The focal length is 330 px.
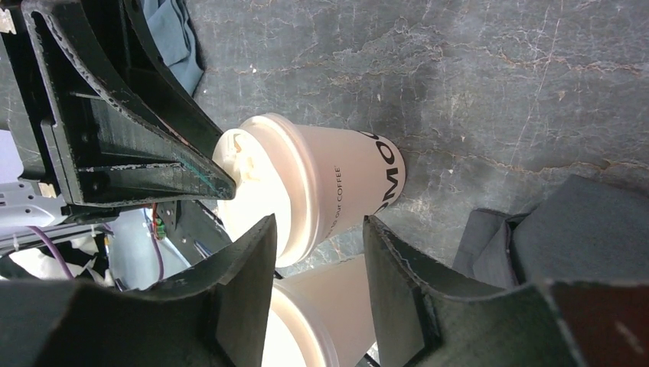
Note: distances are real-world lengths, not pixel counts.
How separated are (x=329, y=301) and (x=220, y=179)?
4.02 inches

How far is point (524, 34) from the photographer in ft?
0.618

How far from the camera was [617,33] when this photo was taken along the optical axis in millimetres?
163

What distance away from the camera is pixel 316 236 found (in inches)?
6.79

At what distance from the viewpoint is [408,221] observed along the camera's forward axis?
0.850 ft

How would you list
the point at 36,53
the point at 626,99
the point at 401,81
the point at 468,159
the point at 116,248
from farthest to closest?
1. the point at 116,248
2. the point at 401,81
3. the point at 468,159
4. the point at 626,99
5. the point at 36,53

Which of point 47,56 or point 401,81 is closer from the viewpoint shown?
point 47,56

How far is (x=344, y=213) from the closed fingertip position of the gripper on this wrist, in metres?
0.040

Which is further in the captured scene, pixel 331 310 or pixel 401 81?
pixel 401 81

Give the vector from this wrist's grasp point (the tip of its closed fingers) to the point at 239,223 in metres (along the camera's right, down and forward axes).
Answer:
(-0.050, 0.007, 0.054)

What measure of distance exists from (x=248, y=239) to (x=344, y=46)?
21.5cm

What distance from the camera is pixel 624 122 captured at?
166 mm

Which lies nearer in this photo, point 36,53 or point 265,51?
point 36,53

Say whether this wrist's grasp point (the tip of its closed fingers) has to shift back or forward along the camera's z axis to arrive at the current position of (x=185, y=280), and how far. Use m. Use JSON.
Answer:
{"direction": "back", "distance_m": 0.073}

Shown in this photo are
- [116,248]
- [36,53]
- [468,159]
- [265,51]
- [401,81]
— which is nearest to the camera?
[36,53]

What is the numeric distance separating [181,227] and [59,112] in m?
0.421

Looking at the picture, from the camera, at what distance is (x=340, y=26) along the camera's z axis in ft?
0.894

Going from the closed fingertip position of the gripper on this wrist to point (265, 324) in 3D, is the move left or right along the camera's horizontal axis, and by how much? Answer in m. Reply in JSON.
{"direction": "left", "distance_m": 0.018}

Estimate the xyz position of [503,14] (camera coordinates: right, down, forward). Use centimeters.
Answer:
(10.7, -10.0, 19.3)

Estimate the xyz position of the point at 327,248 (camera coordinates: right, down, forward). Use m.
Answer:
(0.004, 0.063, 0.325)

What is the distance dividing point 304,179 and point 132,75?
0.123 m

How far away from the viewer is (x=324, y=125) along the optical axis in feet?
0.990

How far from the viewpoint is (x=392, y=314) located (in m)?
0.083

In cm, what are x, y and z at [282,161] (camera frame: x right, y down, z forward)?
(-2.0, -1.1, 16.2)

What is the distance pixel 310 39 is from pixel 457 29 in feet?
0.437

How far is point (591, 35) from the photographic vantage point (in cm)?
16.9

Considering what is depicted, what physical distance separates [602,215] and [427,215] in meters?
0.110
